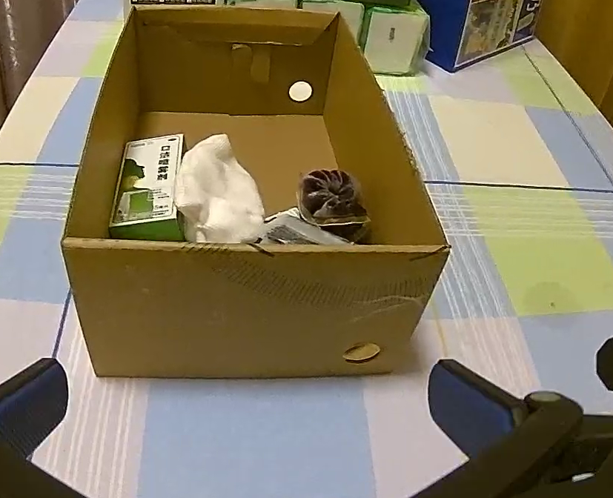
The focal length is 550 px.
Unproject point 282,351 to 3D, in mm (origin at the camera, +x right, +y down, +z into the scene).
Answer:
(-15, 66, 351)

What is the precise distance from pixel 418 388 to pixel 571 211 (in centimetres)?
30.9

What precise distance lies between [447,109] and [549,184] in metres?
0.164

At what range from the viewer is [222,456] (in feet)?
1.091

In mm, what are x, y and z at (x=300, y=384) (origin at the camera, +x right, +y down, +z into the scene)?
(-3, 94, 379)

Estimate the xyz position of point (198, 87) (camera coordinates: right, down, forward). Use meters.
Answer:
(-0.114, -0.173, 0.566)

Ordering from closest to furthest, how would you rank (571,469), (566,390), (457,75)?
(571,469) < (566,390) < (457,75)

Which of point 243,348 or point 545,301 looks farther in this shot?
point 545,301

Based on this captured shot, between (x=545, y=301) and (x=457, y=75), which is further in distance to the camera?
(x=457, y=75)

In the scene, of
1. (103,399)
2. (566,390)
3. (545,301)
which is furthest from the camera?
(545,301)

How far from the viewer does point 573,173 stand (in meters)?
0.614

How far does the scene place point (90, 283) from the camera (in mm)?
285

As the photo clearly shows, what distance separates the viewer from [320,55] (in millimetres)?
556

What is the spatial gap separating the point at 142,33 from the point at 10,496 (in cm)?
53.1

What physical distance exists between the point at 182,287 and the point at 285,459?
13.3 centimetres

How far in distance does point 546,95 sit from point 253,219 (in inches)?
21.74

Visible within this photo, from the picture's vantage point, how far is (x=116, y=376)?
0.356m

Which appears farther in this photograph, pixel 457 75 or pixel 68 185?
pixel 457 75

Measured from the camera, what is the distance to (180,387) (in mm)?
362

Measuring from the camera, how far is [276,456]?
33.9 cm

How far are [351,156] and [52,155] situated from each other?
0.975 ft

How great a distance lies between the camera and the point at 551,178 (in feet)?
1.975

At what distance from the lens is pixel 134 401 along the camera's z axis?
0.349m
